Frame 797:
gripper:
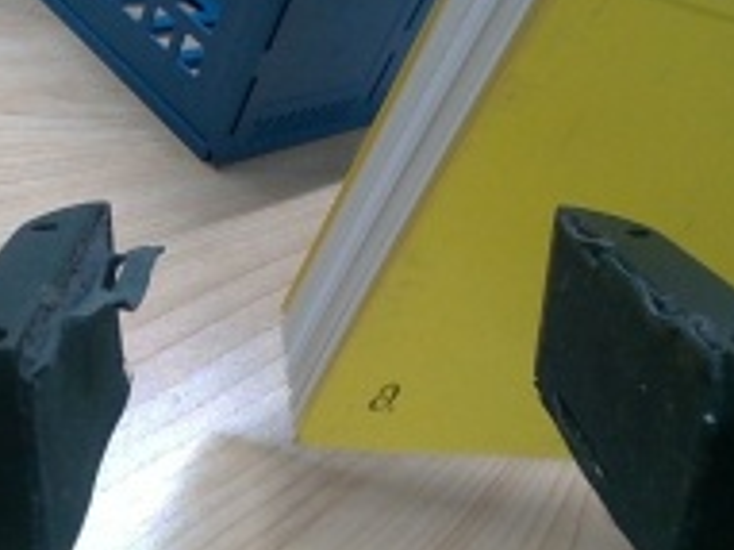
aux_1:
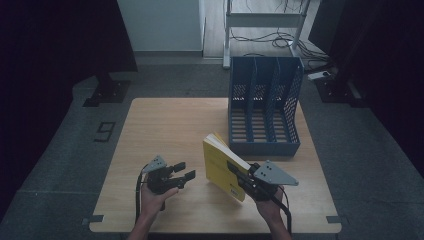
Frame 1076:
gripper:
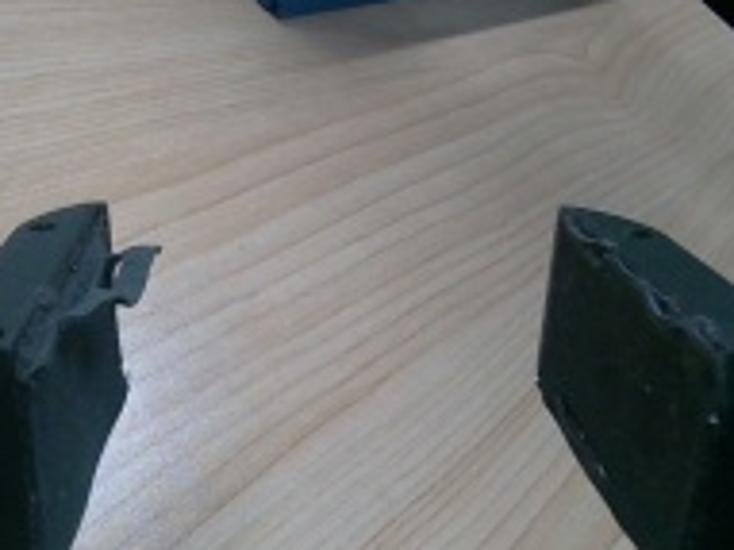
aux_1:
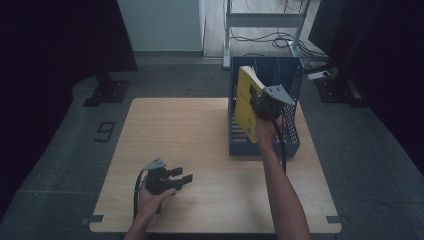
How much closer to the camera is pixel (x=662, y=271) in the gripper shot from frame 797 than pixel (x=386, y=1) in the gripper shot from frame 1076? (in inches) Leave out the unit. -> 9.5
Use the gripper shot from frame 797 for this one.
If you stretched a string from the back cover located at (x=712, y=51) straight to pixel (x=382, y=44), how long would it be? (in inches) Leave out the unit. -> 7.3
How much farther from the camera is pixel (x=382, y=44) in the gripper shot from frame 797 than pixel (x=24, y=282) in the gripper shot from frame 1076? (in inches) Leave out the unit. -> 9.8
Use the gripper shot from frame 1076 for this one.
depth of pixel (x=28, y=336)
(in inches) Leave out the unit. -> 3.0
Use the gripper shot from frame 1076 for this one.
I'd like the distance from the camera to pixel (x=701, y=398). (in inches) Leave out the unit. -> 3.2
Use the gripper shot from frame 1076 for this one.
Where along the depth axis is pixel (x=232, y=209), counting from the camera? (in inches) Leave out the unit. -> 8.7
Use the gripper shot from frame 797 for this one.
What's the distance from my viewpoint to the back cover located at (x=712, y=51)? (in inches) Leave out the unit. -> 6.4
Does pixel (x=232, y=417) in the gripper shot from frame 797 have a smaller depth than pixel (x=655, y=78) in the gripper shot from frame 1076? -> Yes
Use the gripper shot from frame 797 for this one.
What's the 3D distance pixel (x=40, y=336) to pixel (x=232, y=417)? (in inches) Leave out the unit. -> 6.1
